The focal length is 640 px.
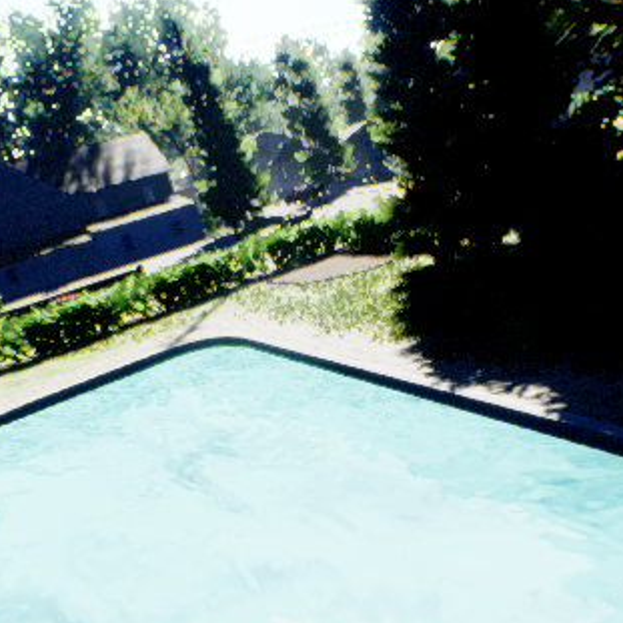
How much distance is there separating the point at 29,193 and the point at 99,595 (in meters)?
55.2

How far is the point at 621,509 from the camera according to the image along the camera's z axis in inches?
402

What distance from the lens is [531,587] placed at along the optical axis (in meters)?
9.90

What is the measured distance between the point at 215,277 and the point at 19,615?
20.5 meters

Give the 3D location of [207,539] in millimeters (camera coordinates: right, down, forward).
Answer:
(-2507, 5524, 14721)

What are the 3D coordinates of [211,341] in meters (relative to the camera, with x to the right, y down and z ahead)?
(-3.67, 1.25, 23.65)

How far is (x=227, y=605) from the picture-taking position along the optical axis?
1179 cm

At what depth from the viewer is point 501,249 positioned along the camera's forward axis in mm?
25257

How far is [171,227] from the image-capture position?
208 feet

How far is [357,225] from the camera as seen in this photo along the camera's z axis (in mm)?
33497

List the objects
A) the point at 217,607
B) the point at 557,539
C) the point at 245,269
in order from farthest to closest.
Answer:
the point at 245,269, the point at 217,607, the point at 557,539

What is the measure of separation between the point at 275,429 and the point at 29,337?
13716 mm

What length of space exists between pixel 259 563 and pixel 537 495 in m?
5.88

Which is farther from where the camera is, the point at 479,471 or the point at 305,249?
the point at 305,249

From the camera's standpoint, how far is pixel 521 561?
10.6 m

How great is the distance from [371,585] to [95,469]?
14.2m

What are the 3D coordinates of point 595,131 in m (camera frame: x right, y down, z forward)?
(8.63, -5.26, 20.58)

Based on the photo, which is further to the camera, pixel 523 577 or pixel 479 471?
pixel 479 471

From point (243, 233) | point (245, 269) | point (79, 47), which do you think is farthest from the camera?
point (79, 47)

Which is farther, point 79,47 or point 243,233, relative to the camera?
point 79,47

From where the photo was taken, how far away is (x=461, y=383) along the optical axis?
13541 mm

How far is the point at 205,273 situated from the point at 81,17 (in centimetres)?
5395

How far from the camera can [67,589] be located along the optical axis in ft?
46.7
